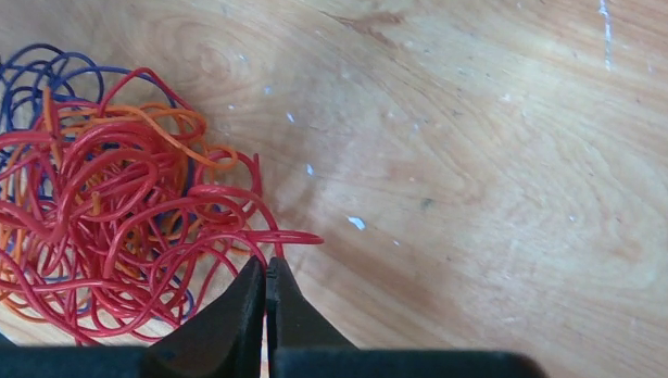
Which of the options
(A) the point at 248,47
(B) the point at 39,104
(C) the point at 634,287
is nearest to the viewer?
(C) the point at 634,287

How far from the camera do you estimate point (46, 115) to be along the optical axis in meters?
0.15

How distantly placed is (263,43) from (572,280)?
0.14 m

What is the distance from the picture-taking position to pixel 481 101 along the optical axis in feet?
0.54

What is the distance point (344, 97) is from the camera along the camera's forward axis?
173 millimetres

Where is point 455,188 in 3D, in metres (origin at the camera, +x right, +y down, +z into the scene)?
(0.041, 0.000, 0.166)

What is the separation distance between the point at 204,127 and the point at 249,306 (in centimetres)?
9.9

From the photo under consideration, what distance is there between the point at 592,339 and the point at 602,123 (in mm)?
70

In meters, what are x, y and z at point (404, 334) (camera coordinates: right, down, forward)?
(0.025, 0.053, 0.172)

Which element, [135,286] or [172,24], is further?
[172,24]

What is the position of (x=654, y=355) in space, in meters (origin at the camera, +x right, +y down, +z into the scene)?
(0.101, 0.053, 0.155)

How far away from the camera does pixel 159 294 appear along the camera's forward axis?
165 mm

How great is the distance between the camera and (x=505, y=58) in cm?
16.1

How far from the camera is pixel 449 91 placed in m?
0.17

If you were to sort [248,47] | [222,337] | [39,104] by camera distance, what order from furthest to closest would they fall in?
[39,104]
[248,47]
[222,337]

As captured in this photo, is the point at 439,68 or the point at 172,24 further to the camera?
the point at 172,24

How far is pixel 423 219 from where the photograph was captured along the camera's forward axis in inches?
6.64

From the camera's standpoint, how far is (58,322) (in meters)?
0.17

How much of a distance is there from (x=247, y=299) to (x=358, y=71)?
0.10 meters

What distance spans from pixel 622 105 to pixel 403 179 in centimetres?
7.0

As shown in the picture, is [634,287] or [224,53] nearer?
[634,287]

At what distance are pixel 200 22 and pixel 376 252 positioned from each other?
114mm

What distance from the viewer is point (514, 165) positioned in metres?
0.16
